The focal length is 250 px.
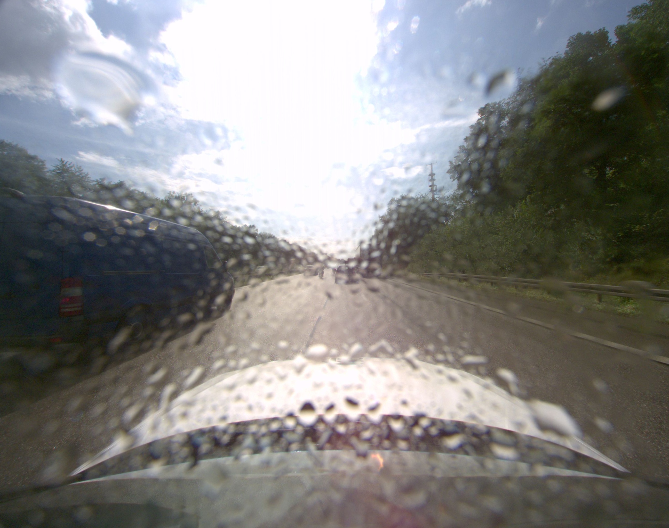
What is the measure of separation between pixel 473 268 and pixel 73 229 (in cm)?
2311

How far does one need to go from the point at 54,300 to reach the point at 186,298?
8.96 ft

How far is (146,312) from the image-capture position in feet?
16.1

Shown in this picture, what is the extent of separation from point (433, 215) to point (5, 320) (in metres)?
51.1

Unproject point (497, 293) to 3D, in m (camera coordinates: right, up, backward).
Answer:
(8.10, -1.57, -12.82)

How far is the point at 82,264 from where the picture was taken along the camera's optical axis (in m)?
3.80

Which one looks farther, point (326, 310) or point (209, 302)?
point (326, 310)

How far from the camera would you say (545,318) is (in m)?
6.62

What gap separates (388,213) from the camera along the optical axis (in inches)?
2580

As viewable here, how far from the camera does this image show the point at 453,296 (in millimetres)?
11156

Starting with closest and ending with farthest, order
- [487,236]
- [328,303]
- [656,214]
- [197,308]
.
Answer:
[197,308] → [328,303] → [656,214] → [487,236]

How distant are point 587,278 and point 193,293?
16195 mm

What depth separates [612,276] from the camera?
10793mm

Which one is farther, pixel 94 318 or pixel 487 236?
pixel 487 236

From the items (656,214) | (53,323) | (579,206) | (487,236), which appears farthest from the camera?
(487,236)

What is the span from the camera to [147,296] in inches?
195

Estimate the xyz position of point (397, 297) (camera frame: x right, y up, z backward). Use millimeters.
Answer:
(2654, -1560, -11465)

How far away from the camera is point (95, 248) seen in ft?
13.1

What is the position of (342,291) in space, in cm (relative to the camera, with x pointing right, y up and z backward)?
(19, -161, -1415)

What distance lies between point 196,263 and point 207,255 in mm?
807

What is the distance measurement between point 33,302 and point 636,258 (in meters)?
17.9

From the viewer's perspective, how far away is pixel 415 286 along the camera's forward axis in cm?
1679

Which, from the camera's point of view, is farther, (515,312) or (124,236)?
(515,312)
